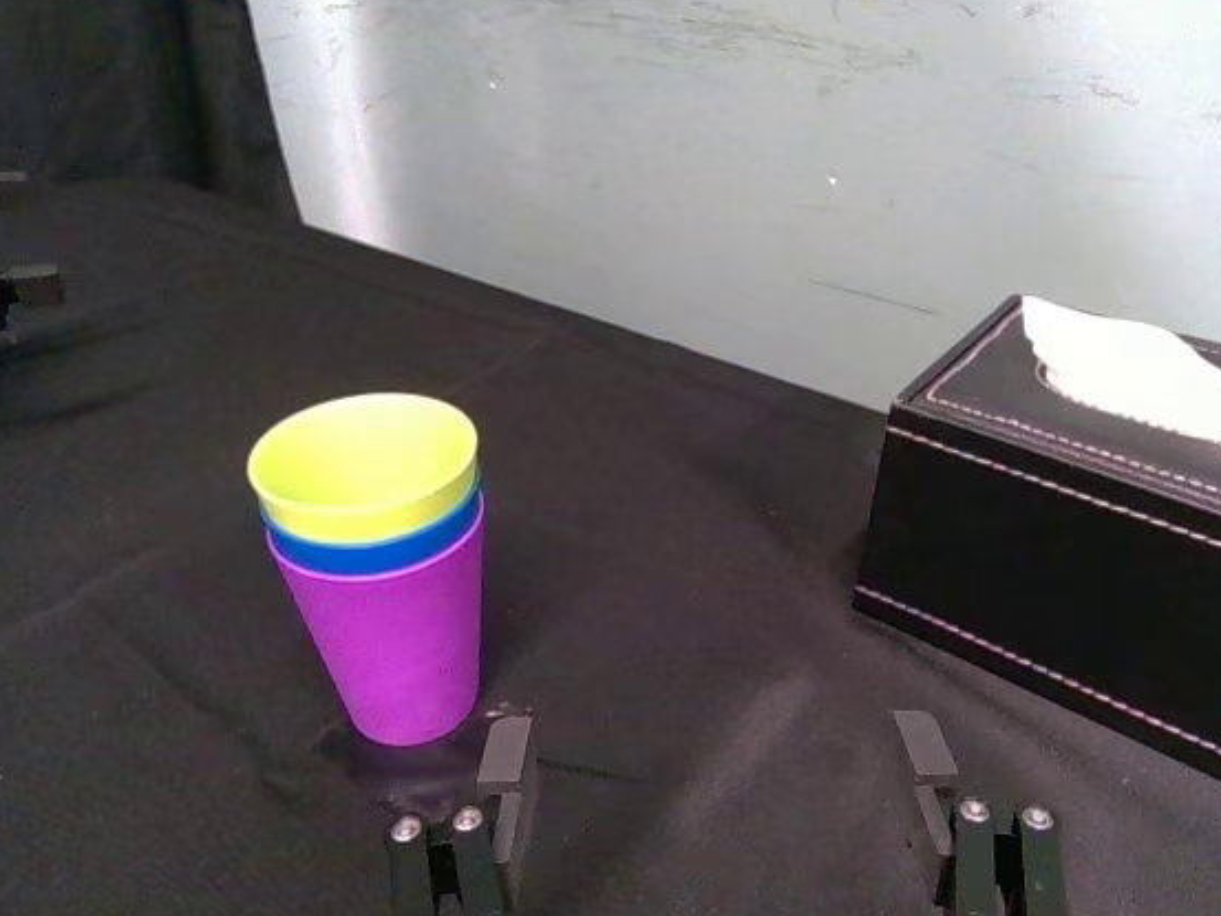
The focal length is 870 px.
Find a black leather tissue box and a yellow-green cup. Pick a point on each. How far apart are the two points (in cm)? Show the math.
Black leather tissue box: pixel (1158, 579), depth ≈ 26.6 cm
Yellow-green cup: pixel (363, 469), depth ≈ 27.4 cm
Difference across the image ≈ 24.9 cm
Depth difference = 27.4 - 26.6 = 0.8 cm
Straight-line distance = √(difference across the image² + depth difference²) = √(24.9² + 0.8²) = 24.9 cm
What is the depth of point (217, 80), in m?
0.914
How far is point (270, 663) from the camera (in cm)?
31.9
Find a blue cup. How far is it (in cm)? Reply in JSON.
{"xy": [416, 546], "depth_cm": 23.8}
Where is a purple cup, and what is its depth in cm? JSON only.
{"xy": [396, 634], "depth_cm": 25.3}
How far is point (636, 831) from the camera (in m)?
0.264
